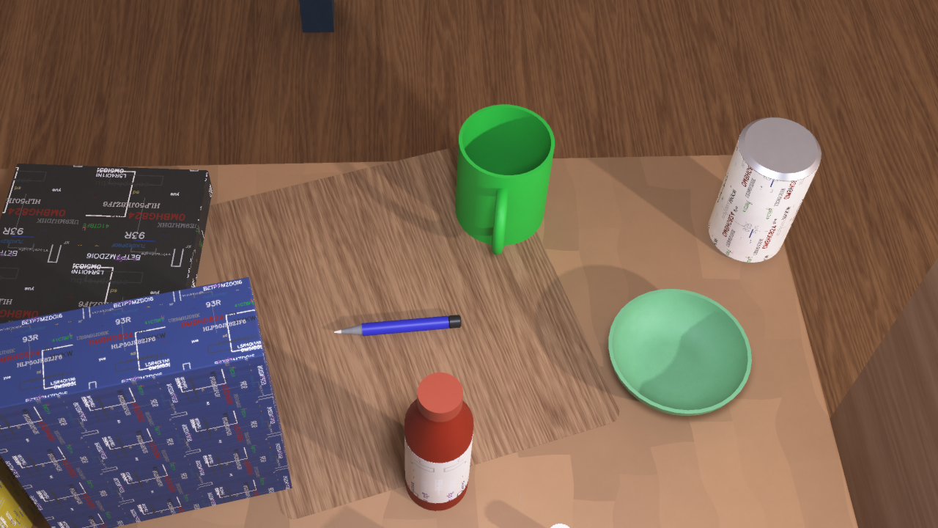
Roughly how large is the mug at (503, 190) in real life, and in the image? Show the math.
Physical span ≈ 12.9 cm
Opposite edges: (500, 253), (508, 104)
Apparent span = √((508 - 500)² + (253 - 104)²) = 149 px
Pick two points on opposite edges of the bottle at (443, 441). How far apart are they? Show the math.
Physical span ≈ 4.5 cm
Opposite edges: (404, 441), (471, 441)
Apparent span = 471 - 404 = 67 px
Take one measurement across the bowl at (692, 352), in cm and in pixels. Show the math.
Physical span ≈ 11.2 cm
Opposite edges: (609, 352), (750, 352)
Apparent span = 750 - 609 = 141 px
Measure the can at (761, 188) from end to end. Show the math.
Physical span ≈ 13.1 cm
Opposite edges: (730, 257), (792, 121)
Apparent span = √((792 - 730)² + (257 - 121)²) = 149 px
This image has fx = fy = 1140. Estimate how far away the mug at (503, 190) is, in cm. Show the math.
Depth = focal length · physical span / apparent span = 1140 · 12.9 / 149 = 98.7 cm
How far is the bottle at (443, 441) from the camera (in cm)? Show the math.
Depth = focal length · physical span / apparent span = 1140 · 4.5 / 67 = 76.6 cm
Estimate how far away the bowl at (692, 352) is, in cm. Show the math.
Depth = focal length · physical span / apparent span = 1140 · 11.2 / 141 = 90.6 cm
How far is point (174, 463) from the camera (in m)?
0.772
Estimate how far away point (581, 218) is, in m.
1.007
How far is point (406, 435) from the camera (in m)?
0.778
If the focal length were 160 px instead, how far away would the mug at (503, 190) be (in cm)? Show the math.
Depth = focal length · physical span / apparent span = 160 · 12.9 / 149 = 13.9 cm
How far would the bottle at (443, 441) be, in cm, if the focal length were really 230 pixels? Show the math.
Depth = focal length · physical span / apparent span = 230 · 4.5 / 67 = 15.4 cm
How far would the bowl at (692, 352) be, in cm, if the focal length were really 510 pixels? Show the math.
Depth = focal length · physical span / apparent span = 510 · 11.2 / 141 = 40.5 cm
